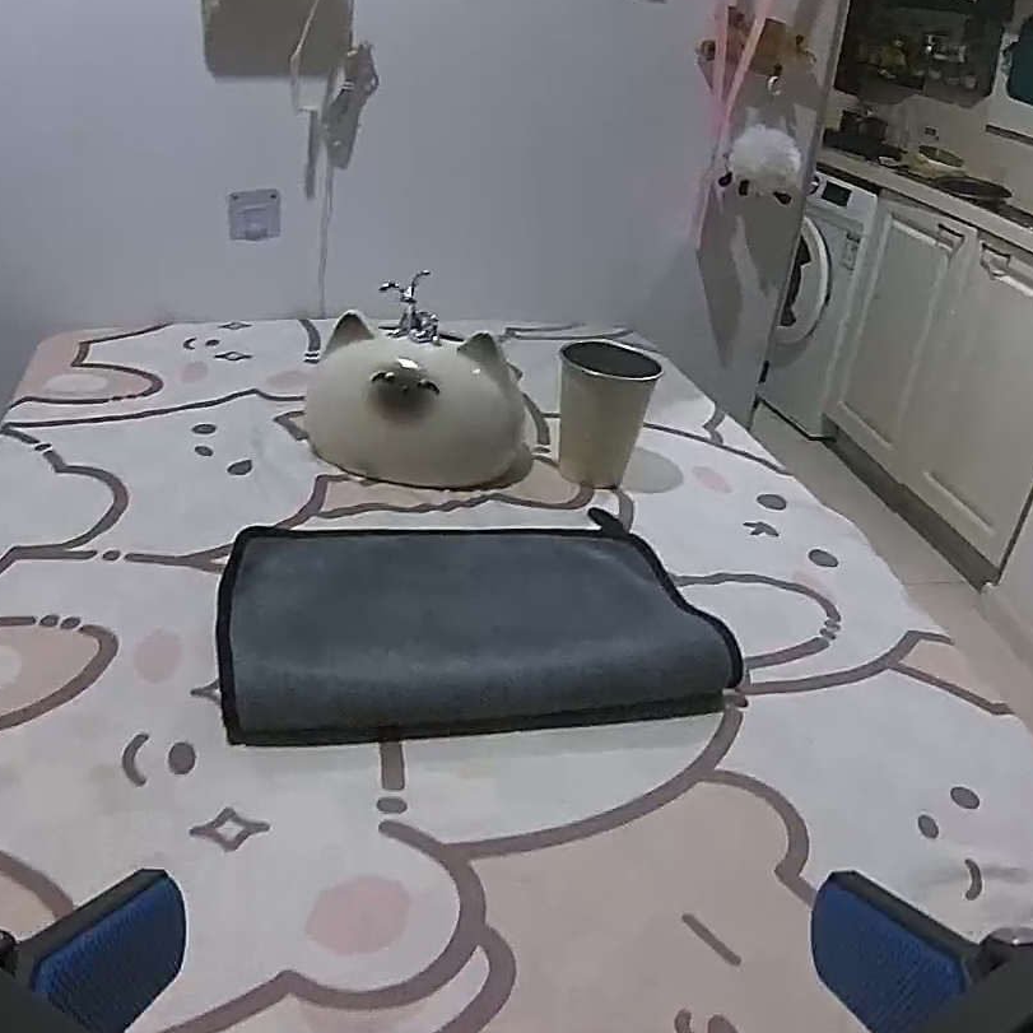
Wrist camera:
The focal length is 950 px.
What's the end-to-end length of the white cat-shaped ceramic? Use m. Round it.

0.18

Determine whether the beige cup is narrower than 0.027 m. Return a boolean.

false

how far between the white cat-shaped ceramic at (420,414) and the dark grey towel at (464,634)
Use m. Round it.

0.22

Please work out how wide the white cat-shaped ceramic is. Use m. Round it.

0.13

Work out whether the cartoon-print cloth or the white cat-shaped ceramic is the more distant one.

white cat-shaped ceramic

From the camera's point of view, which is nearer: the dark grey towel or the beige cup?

dark grey towel

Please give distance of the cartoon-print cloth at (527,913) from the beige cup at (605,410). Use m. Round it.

0.44

